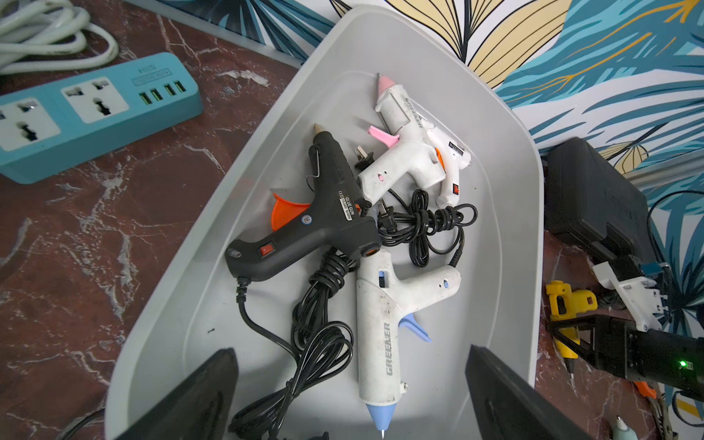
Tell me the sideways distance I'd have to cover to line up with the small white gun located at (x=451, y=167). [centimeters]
Best guess: 15.0cm to the right.
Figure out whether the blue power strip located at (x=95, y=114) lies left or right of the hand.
Left, judging by the image.
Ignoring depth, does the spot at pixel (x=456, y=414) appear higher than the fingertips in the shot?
No.
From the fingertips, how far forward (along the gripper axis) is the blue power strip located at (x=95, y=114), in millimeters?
160mm from the fingertips.
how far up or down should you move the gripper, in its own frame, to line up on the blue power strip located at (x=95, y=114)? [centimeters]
You'd move 6.8cm up.
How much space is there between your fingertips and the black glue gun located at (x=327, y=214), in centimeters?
I'd put it at 15.7cm.
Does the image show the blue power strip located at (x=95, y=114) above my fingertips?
Yes.
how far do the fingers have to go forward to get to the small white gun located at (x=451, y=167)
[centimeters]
About 29.9cm.
